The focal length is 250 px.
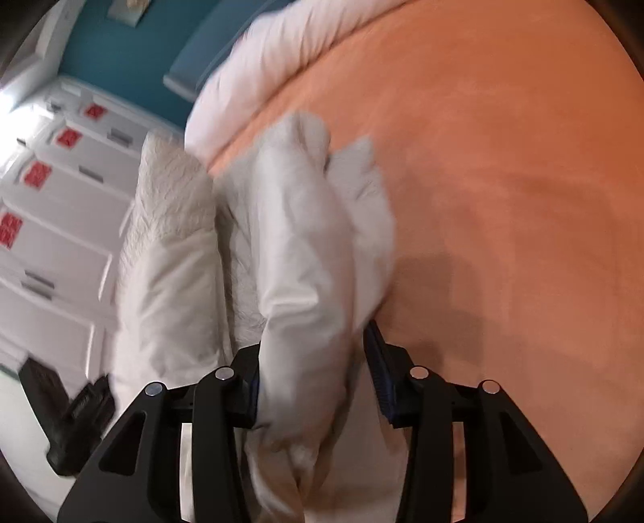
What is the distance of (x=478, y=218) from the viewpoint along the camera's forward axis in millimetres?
105

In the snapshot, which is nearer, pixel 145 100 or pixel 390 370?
pixel 390 370

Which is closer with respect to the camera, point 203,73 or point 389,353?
point 389,353

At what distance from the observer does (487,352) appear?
3.30 inches

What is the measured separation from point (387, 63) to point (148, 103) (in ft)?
7.369

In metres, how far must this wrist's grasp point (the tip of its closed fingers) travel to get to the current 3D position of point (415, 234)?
0.074

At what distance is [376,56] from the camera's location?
0.227 meters

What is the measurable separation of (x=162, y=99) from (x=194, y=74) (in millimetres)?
457

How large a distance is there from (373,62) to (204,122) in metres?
0.797

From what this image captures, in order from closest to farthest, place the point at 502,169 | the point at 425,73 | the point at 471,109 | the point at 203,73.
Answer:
1. the point at 502,169
2. the point at 471,109
3. the point at 425,73
4. the point at 203,73

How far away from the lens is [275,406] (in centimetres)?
7.2

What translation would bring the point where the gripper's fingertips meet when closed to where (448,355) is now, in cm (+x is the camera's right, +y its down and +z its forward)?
(5.7, 0.5, -3.3)

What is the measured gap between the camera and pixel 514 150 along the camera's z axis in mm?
94

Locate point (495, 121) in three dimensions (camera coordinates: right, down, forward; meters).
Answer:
(0.108, -0.088, 0.105)

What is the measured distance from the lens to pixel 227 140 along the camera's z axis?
71.4 cm

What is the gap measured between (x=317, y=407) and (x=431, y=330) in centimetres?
6.4

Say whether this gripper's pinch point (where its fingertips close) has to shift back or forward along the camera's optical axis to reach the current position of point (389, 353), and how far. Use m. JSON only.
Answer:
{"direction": "back", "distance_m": 0.047}

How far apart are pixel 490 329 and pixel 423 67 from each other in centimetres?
22.8

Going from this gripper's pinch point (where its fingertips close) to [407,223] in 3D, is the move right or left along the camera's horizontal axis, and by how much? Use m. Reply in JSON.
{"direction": "right", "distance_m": 0.049}

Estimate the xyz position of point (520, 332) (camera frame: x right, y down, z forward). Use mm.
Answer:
(83, 28, 75)

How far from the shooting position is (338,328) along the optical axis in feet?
0.270

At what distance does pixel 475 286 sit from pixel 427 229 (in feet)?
0.139

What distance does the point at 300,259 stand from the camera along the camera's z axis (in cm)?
8.4

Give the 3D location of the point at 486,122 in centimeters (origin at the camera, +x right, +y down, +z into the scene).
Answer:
(10.4, -8.8, 11.0)

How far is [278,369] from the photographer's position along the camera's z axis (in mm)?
75

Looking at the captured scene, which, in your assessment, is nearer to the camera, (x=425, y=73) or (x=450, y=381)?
(x=450, y=381)

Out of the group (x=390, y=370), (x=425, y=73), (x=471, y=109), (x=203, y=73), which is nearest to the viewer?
(x=390, y=370)
